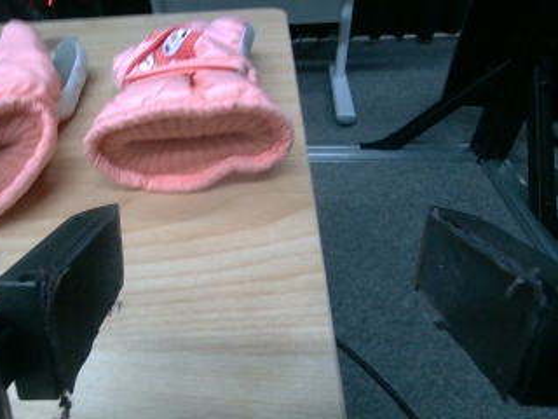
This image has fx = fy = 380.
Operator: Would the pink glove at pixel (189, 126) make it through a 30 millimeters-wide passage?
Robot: No.
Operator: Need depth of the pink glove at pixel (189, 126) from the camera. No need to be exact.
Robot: Approximately 177 millimeters.
